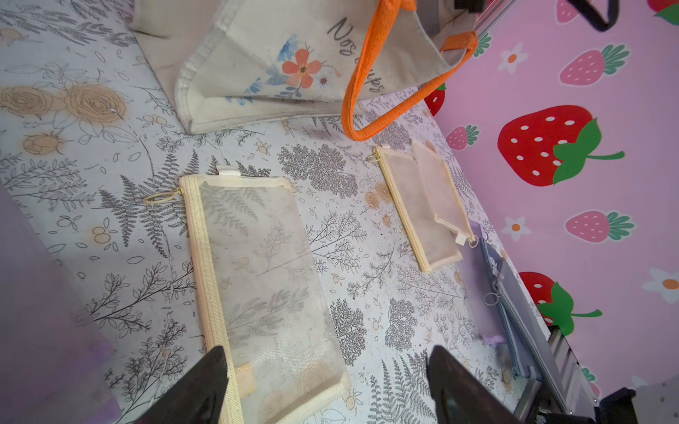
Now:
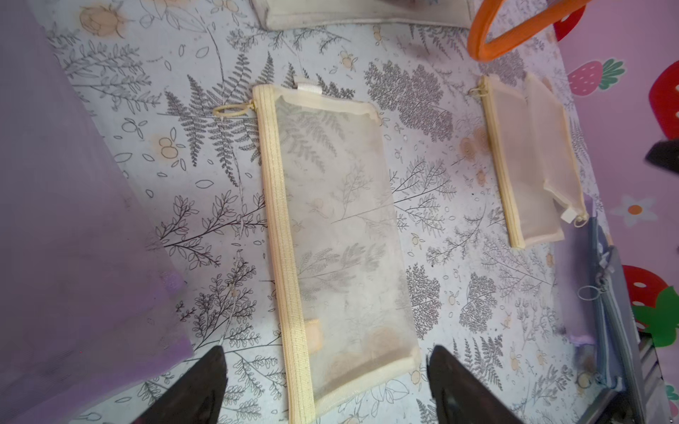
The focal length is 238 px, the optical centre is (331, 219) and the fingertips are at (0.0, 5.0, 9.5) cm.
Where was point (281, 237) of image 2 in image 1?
[209, 294]
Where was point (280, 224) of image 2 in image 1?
[208, 284]
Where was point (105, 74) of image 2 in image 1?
[44, 183]
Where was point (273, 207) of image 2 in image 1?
[200, 270]
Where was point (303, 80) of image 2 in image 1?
[224, 167]
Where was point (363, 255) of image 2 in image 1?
[289, 299]
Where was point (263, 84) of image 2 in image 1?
[189, 174]
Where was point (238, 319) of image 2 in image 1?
[169, 377]
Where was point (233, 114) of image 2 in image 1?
[163, 200]
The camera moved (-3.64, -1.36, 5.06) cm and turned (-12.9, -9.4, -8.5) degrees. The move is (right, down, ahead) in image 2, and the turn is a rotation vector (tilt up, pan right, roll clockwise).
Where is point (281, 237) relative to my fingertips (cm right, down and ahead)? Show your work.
Match in image 1: (209, 294)
Lens distortion: small
Corrected for the turn = (209, 294) rotated by (12.9, 9.4, 8.5) degrees = (253, 221)
Shift in x = 253 − 281 = -28 px
Pixels from centre = 253 − 331 = -78 px
Depth = (focal length × move right − pixels from centre × move ahead) ÷ shift = (238 × (-3.64) − (-78) × 5.06) ÷ (-28) = (-866.32 − (-394.68)) ÷ (-28) = -471.64 ÷ (-28) = 16.8 cm
Right of the camera = (x − centre x) × depth ÷ focal length = (281 − 331) × 16.8 ÷ 238 = -3.5 cm
Down from the camera = (y − centre y) × depth ÷ focal length = (237 − 219) × 16.8 ÷ 238 = 1.3 cm
From the fingertips = (right, down, depth) − fingertips = (-3.5, 1.3, 16.8) − (0.0, 5.0, 9.5) = (-3.5, -3.7, 7.3) cm
If I closed now, would that point be between the fingertips? no
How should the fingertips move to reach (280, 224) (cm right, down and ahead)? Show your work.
Match in image 1: (208, 284)
Lens distortion: small
Corrected for the turn = (208, 284) rotated by (12.9, 9.4, 8.5) degrees = (253, 212)
Shift in x = 253 − 280 = -27 px
Pixels from centre = 253 − 331 = -78 px
Depth = (focal length × move right − pixels from centre × move ahead) ÷ shift = (238 × (-3.64) − (-78) × 5.06) ÷ (-27) = (-866.32 − (-394.68)) ÷ (-27) = -471.64 ÷ (-27) = 17.5 cm
Right of the camera = (x − centre x) × depth ÷ focal length = (280 − 331) × 17.5 ÷ 238 = -3.8 cm
Down from the camera = (y − centre y) × depth ÷ focal length = (224 − 219) × 17.5 ÷ 238 = 0.4 cm
From the fingertips = (right, down, depth) − fingertips = (-3.8, 0.4, 17.5) − (0.0, 5.0, 9.5) = (-3.8, -4.6, 8.0) cm
If I closed now, would that point be between the fingertips? no
